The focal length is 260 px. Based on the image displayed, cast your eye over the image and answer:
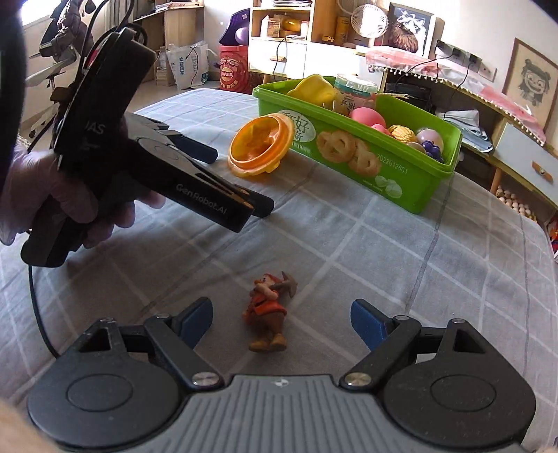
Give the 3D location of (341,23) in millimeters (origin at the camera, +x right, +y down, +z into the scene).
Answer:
(317, -1149, 972)

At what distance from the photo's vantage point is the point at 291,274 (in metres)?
0.188

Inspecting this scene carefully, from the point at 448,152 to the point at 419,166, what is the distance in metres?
0.179

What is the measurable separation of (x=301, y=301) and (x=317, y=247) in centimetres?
5.1

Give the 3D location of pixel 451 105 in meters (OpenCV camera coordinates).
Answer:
(0.747, -0.602, 0.840)

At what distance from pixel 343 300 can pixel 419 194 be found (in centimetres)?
14.1

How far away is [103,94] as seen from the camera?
0.318ft

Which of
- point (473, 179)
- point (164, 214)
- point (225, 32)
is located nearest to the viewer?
point (164, 214)

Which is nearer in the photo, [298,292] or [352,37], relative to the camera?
[298,292]

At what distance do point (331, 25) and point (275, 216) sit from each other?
136.5cm

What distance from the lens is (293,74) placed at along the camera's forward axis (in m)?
1.124

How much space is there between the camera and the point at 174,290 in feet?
0.554

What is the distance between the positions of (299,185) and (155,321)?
0.206 metres

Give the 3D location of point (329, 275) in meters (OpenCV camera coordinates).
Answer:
(0.036, 0.025, 0.190)

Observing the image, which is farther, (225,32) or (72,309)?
(225,32)

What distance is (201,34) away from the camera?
1549 mm

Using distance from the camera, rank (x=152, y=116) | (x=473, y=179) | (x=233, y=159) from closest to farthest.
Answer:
(x=233, y=159) → (x=152, y=116) → (x=473, y=179)

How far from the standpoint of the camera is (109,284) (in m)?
0.164

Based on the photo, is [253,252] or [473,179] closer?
[253,252]

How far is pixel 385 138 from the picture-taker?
0.722ft

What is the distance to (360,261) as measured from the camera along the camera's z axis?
0.662ft

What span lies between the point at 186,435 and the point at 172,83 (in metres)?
2.290

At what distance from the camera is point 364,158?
251mm
